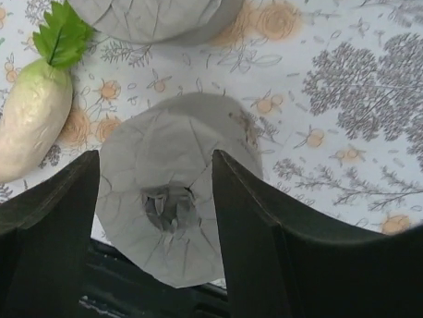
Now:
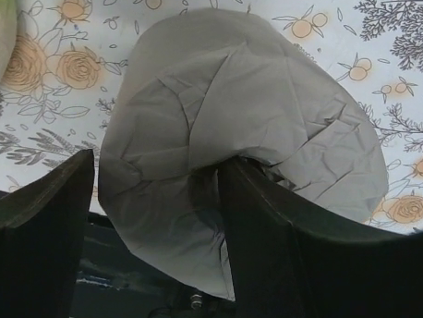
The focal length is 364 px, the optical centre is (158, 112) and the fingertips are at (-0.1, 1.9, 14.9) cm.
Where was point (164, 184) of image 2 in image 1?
[125, 195]
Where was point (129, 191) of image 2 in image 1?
[105, 197]
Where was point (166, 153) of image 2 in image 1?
[123, 173]
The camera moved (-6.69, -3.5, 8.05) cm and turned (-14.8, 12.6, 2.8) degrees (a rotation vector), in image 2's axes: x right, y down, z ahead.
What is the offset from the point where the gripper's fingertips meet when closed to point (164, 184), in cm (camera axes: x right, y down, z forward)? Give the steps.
Same point in image 1: (125, 195)
Lens distortion: small
With the camera's turn undone = (125, 195) rotated by (14.8, -12.6, -2.8) degrees = (45, 104)
Parallax in x = 45 - 164 = -119 px
Pixels from centre = 45 - 158 = -113 px
Depth = (focal length * move right - pixels from centre * move ahead) / parallax = (364 * (-6.69) - (-113) * 8.05) / (-119) = (-2435.16 - (-909.65)) / (-119) = -1525.51 / (-119) = 12.8 cm
Right of the camera = (x - centre x) * depth / focal length = (164 - 158) * 12.8 / 364 = 0.2 cm
Down from the camera = (y - centre y) * depth / focal length = (184 - 112) * 12.8 / 364 = 2.5 cm
Offset = (right, down, depth) - fingertips = (0.2, 2.5, 12.8) - (-0.1, 1.9, 14.9) = (0.3, 0.6, -2.1) cm
Between the fingers? maybe
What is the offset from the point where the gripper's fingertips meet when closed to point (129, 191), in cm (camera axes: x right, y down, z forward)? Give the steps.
Same point in image 1: (105, 197)
Lens distortion: small
With the camera's turn undone = (105, 197) rotated by (14.8, -12.6, -2.8) degrees = (24, 108)
Parallax in x = 24 - 129 = -105 px
Pixels from centre = 24 - 158 = -134 px
Depth = (focal length * move right - pixels from centre * move ahead) / parallax = (364 * (-6.69) - (-134) * 8.05) / (-105) = (-2435.16 - (-1078.7)) / (-105) = -1356.46 / (-105) = 12.9 cm
Right of the camera = (x - centre x) * depth / focal length = (129 - 158) * 12.9 / 364 = -1.0 cm
Down from the camera = (y - centre y) * depth / focal length = (191 - 112) * 12.9 / 364 = 2.8 cm
Offset = (right, down, depth) - fingertips = (-1.0, 2.8, 12.9) - (-0.1, 1.9, 14.9) = (-0.9, 0.9, -2.0) cm
Between the fingers? yes
